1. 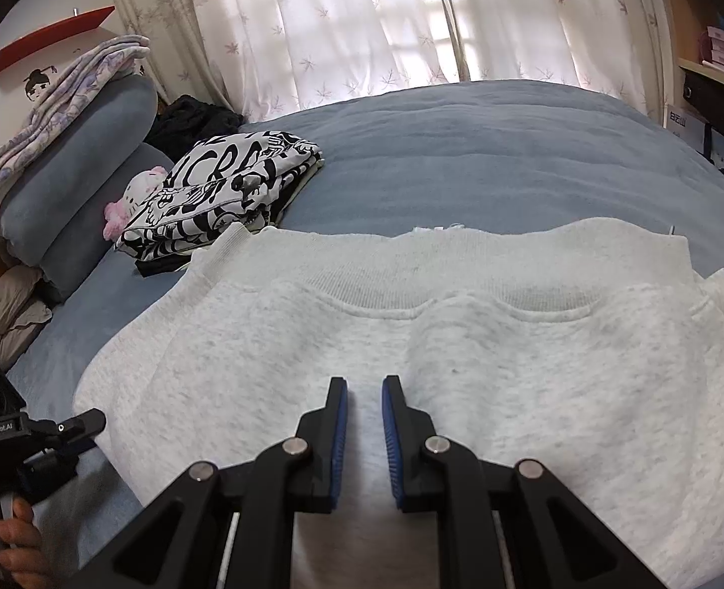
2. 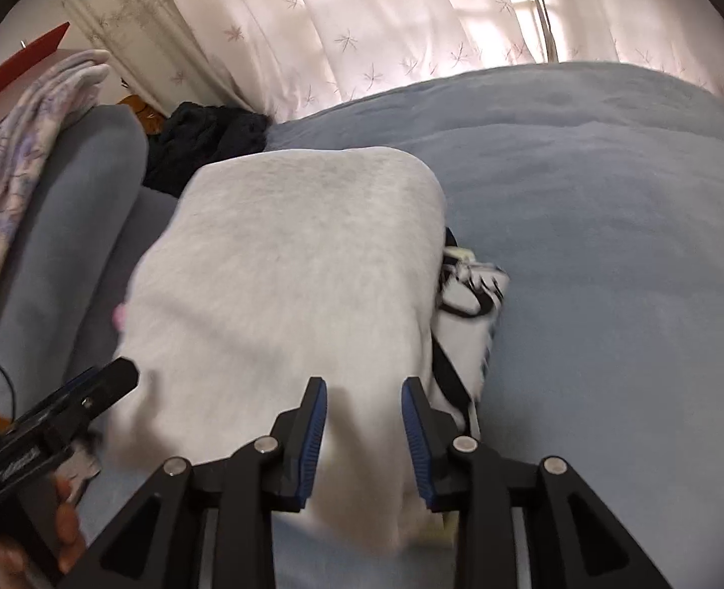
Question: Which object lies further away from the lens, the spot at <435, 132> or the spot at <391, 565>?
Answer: The spot at <435, 132>.

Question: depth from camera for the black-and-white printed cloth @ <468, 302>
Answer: About 23.9 centimetres.

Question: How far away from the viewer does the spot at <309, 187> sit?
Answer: About 21.3 centimetres.

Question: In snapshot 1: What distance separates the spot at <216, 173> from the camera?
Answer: About 45.1 centimetres.

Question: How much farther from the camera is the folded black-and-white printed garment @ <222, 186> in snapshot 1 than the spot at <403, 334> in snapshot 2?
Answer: 21.0 centimetres.

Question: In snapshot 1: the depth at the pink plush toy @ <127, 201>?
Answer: About 58.4 centimetres.

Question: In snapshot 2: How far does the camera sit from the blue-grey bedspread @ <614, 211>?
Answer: About 27.4 centimetres.

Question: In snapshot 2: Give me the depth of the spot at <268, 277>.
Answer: About 18.1 centimetres.

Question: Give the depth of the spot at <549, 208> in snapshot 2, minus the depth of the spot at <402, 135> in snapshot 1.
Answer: -22.3 centimetres.

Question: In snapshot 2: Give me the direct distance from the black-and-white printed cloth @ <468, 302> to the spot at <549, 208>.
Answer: About 20.0 centimetres.

